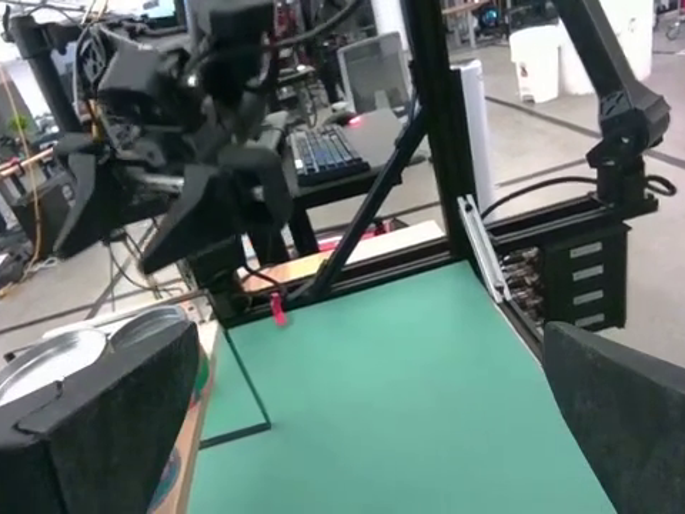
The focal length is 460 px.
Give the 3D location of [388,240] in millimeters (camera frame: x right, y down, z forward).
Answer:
(79, -28, 803)

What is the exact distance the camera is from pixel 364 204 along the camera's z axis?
63.4 centimetres

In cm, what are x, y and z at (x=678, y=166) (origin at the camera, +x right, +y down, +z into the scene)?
(203.0, -54.8, 282.9)

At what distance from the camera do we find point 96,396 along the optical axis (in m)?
0.068

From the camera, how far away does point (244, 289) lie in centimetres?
71.8

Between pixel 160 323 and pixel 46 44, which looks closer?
pixel 160 323

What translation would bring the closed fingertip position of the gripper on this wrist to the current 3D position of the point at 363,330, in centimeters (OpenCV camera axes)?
(1.9, 7.5, 49.1)

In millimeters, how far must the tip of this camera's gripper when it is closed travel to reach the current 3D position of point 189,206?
217

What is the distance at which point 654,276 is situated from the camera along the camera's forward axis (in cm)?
201.1

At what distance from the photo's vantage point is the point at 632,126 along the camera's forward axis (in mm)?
618

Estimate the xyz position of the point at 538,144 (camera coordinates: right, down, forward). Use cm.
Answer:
(151.2, -86.5, 360.8)

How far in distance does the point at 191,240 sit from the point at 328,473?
259mm

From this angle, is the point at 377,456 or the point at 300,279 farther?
the point at 300,279

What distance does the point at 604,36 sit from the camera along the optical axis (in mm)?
593

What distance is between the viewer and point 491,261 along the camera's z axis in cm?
60.4

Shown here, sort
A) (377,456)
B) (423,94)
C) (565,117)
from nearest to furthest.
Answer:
1. (377,456)
2. (423,94)
3. (565,117)

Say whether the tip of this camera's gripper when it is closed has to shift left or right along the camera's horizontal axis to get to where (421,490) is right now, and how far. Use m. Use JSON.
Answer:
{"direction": "right", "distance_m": 0.059}

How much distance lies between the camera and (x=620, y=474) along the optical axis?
8.4cm

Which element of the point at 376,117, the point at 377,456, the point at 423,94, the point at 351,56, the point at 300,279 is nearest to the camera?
the point at 377,456

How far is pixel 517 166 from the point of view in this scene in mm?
3352

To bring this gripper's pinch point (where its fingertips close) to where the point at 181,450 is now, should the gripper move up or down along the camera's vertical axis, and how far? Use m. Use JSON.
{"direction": "down", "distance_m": 0.105}

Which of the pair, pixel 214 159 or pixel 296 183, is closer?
pixel 214 159

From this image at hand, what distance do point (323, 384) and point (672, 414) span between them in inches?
18.91

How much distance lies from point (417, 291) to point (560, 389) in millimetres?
547

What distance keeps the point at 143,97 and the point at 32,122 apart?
18.043 ft

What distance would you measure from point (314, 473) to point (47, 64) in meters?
1.000

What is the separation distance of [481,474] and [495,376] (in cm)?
11.7
